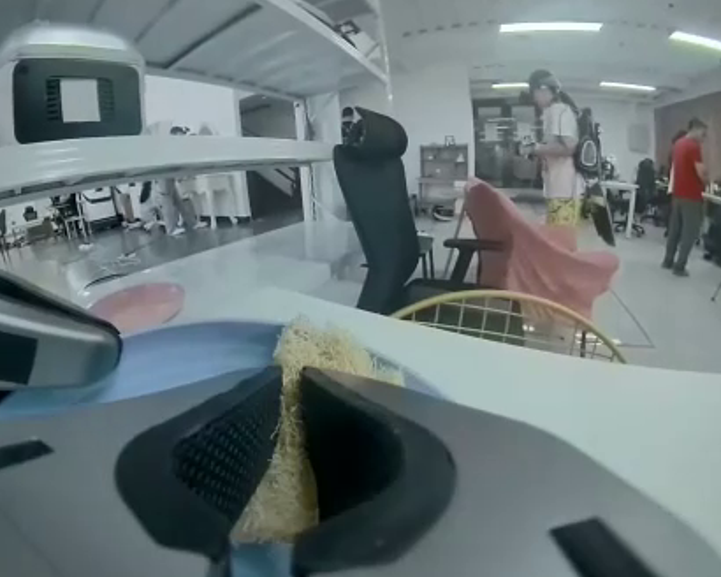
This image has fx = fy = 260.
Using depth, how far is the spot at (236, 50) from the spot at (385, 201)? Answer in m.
It comes to 0.772m.

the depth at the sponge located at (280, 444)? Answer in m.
The sponge located at (280, 444) sits about 0.111m away.

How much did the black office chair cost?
Can't tell from the photo.

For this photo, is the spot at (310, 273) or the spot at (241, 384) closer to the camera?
The spot at (241, 384) is nearer the lens.

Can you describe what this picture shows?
A gripper holds a tan, fibrous piece of material over a white table with a blue dish, while people stand in a bright office-like room with chairs and shelving behind.

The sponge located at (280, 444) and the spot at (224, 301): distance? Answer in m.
Approximately 0.597m.

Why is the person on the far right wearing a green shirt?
The shirt is actually red.

